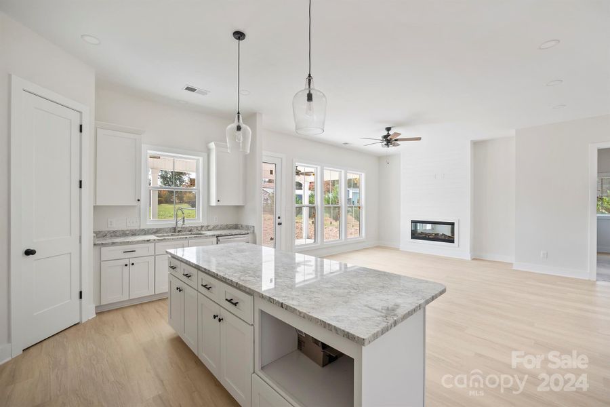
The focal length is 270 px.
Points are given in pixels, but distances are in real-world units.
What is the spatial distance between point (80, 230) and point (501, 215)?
7.68m

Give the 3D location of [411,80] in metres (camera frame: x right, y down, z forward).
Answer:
(1.32, -1.53, 3.29)

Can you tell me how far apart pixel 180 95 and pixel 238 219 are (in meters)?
2.23

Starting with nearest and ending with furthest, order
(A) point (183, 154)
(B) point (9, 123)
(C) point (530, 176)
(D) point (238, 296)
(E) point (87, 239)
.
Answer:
(D) point (238, 296), (B) point (9, 123), (E) point (87, 239), (A) point (183, 154), (C) point (530, 176)

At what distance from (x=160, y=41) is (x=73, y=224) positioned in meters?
2.13

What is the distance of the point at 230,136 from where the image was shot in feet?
7.51

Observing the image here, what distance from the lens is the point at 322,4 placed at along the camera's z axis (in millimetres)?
2051

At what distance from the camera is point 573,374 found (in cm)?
211

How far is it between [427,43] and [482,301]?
3333mm

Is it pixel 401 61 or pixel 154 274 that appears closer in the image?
pixel 401 61

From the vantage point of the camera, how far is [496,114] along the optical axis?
4.49 m

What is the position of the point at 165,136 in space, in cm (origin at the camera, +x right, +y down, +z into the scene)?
(-218, -106, 416)

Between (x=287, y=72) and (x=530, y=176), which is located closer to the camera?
(x=287, y=72)

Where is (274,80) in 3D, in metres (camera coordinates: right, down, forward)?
(-0.39, -1.54, 3.32)

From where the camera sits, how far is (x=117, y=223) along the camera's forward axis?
12.1ft

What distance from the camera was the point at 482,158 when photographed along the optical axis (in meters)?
6.35

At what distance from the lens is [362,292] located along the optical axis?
1.44 metres

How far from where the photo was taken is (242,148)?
2355 millimetres

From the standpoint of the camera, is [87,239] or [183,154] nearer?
[87,239]

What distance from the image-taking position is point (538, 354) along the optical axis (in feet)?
7.75

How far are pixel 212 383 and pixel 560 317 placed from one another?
12.7ft

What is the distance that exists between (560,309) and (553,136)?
11.1 feet

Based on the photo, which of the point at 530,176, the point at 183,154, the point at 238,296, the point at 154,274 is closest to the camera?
the point at 238,296
